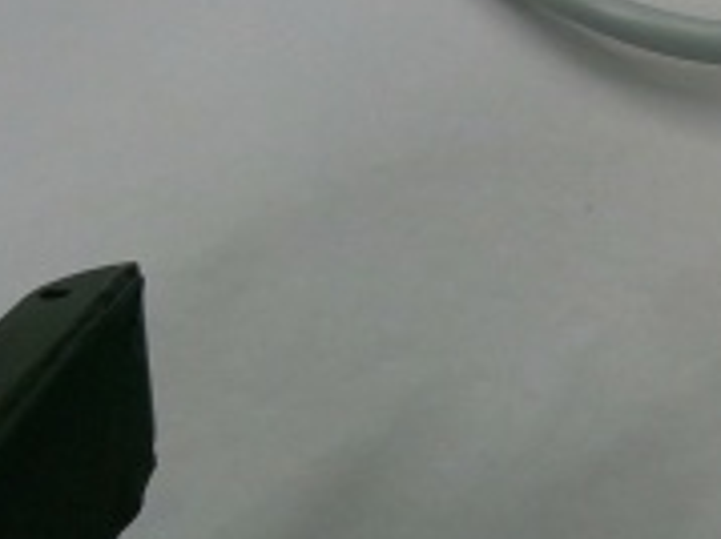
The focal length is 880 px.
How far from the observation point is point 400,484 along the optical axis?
0.422 ft

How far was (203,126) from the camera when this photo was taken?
16.7cm

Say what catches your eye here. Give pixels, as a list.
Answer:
- cable (682, 34)

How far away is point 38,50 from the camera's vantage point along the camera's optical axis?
185 mm

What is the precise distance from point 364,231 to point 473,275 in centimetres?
2.1

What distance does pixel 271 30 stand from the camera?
0.577 feet

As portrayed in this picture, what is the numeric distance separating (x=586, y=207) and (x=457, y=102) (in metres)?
0.03

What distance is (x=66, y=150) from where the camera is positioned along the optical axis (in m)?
0.17

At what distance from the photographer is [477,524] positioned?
0.406 ft

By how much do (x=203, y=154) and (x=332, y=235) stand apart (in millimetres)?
32

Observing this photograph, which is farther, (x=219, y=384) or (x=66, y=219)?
(x=66, y=219)

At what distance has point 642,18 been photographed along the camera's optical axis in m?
0.15

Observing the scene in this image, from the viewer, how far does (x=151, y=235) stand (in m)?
0.16

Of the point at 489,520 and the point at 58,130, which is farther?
the point at 58,130

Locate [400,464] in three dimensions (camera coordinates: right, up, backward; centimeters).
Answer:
(0.6, -2.9, -13.0)

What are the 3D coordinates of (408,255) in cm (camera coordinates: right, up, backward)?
(0.8, 0.2, -14.6)

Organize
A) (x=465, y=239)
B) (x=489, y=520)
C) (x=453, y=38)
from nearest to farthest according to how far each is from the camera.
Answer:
(x=489, y=520) < (x=465, y=239) < (x=453, y=38)
